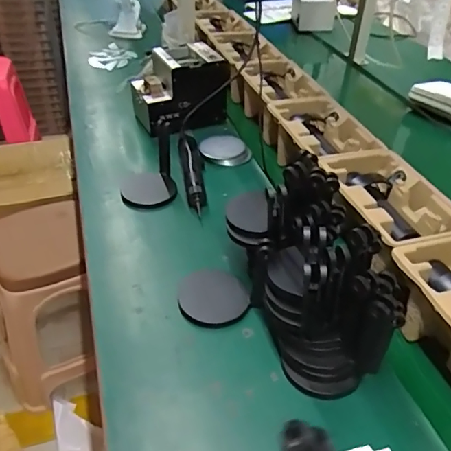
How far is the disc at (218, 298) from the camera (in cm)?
66.2
